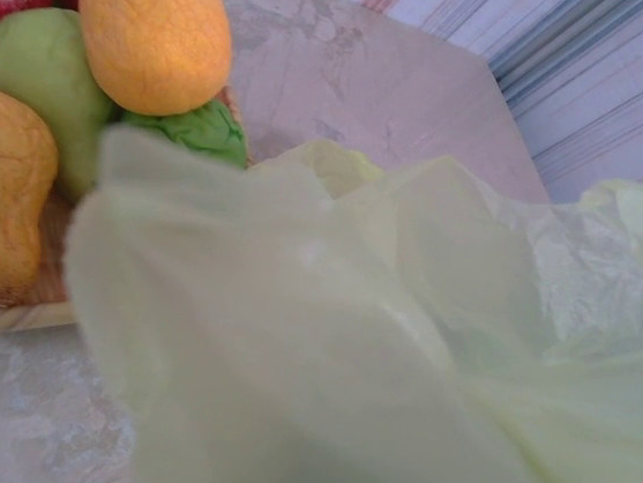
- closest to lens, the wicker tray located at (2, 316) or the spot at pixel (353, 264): wicker tray located at (2, 316)
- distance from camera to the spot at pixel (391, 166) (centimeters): 42.8
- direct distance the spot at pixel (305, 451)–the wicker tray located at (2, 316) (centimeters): 16.3
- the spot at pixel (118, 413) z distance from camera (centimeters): 21.4
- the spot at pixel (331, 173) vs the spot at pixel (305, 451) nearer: spot at pixel (305, 451)
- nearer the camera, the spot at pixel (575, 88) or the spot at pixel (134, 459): spot at pixel (134, 459)
